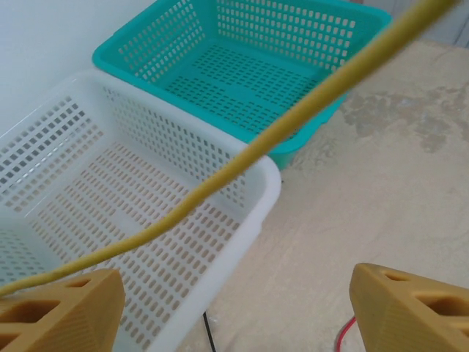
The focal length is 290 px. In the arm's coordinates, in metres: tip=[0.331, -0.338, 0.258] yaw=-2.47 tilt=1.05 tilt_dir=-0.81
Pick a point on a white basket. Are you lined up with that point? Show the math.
White basket: pixel (100, 161)
Going straight down, the gripper lands at: (268, 335)
Error right in the picture ≈ -0.244 m
Error up in the picture ≈ 0.233 m
Picture right, in the arm's axes = (cos(yaw), sin(yaw)) = (cos(-2.47), sin(-2.47)) = (-0.783, -0.622)
Picture up, in the arm's axes = (-sin(yaw), cos(yaw)) = (0.622, -0.783)
Move = error right × picture right + error up × picture up = -0.244 × (-0.783, -0.622) + 0.233 × (0.622, -0.783) = (0.336, -0.031) m
Target = tip + move = (0.331, -0.338) + (0.336, -0.031) = (0.667, -0.369) m
Distance to move = √(0.336² + (-0.031)²) = 0.337 m
Lined up (within 0.02 m)? 0.337 ≥ 0.02, so no
